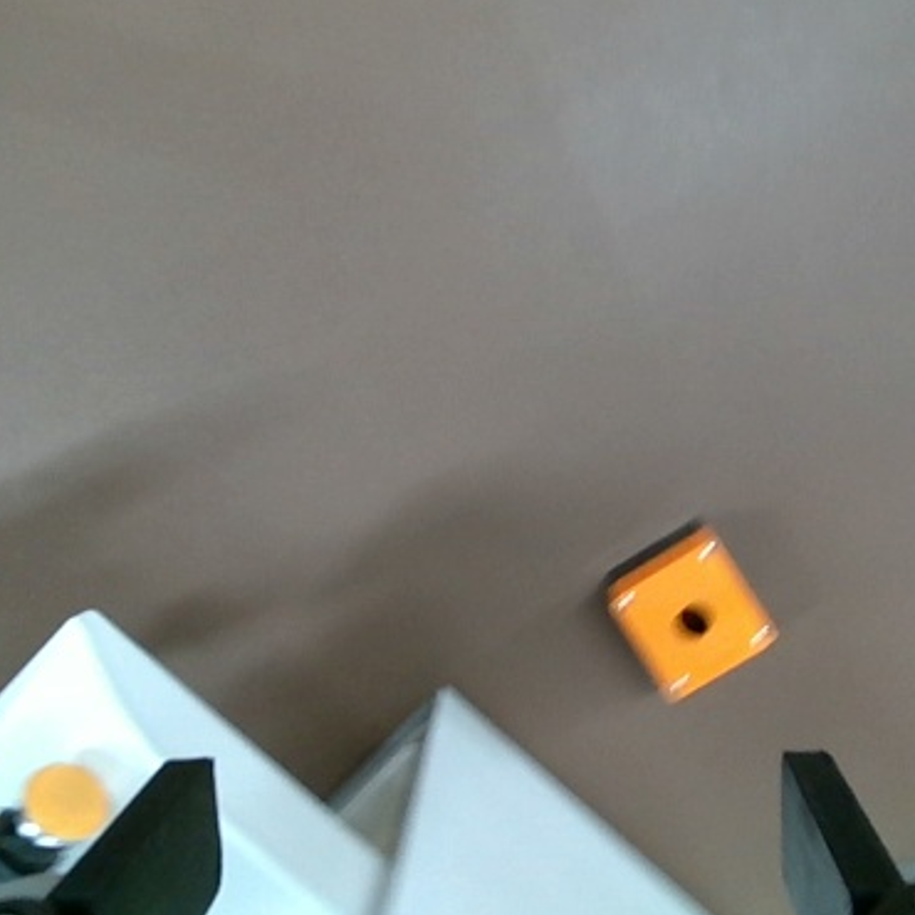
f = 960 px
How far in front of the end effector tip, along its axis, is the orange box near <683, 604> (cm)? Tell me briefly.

Around 41.7 cm forward.

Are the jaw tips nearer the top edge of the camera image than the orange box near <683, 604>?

No.

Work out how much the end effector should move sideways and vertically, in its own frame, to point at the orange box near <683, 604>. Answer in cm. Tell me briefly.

You'd move 8.8 cm right and 10.0 cm down.

